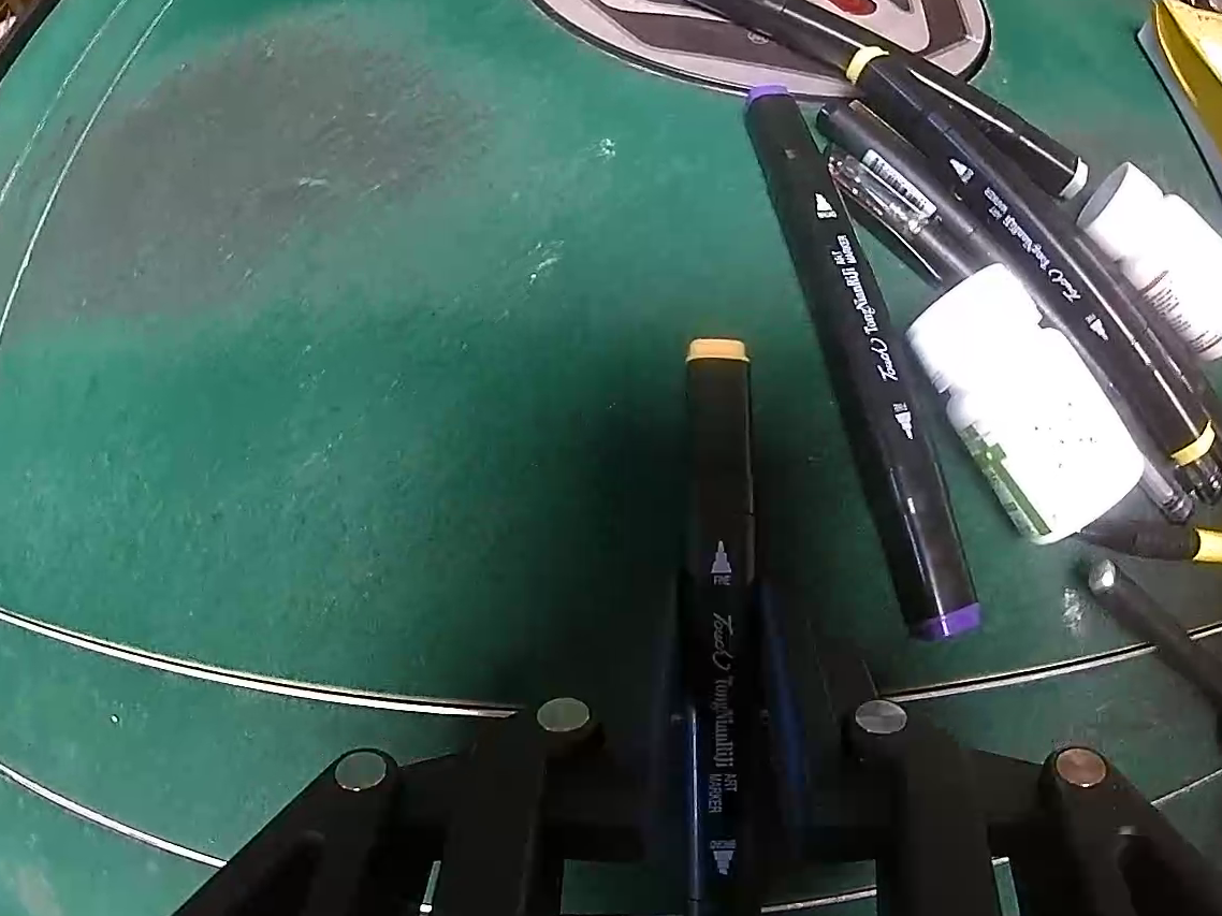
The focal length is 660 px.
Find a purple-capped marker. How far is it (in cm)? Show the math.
Pixel: (857, 362)
Edge pixels: (829, 377), (906, 352)
Size in pixels = √((906 − 829)² + (377 − 352)²) = 81 px
Physical size ≈ 1.8 cm
Distance = focal length × physical size ÷ size in pixels = 660 × 1.8 ÷ 81 = 14.7 cm
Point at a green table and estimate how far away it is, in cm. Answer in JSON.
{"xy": [288, 275], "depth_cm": 14.1}
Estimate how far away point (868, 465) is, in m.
0.14
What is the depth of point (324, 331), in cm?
13.8
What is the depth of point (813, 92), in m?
0.19
